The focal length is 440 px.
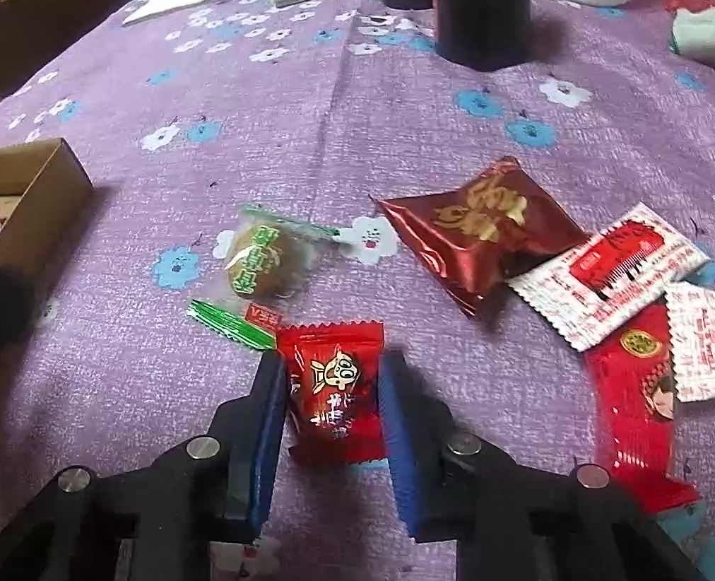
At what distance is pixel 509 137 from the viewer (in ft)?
0.58

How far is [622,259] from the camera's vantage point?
122 mm

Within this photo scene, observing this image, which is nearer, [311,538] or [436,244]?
[311,538]

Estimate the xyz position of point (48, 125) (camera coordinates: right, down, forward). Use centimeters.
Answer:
(-24.7, -12.8, 26.5)

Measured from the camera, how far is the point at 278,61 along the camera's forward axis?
24.6 centimetres

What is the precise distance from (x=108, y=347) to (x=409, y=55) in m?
0.22

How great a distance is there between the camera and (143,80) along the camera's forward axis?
10.72 inches

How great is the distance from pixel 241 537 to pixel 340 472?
52 mm

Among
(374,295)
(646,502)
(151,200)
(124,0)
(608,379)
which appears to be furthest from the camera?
(124,0)

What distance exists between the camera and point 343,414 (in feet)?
0.37

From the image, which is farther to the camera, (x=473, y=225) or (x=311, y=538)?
(x=473, y=225)

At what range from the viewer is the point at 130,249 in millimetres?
174

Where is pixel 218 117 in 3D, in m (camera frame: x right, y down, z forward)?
(-0.077, -0.095, 0.220)

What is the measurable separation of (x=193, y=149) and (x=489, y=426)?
0.19m

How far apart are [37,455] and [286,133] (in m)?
0.18

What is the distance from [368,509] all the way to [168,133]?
8.59 inches

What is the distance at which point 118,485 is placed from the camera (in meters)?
0.07

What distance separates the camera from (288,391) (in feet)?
0.37

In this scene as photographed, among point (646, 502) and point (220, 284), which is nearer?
point (646, 502)

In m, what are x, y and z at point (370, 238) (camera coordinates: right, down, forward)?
(0.005, -0.019, 0.159)

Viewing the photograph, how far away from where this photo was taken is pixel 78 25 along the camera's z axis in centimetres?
101.1

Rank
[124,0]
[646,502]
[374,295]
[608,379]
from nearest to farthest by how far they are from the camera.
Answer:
[646,502]
[608,379]
[374,295]
[124,0]

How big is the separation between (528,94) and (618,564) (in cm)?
20.5
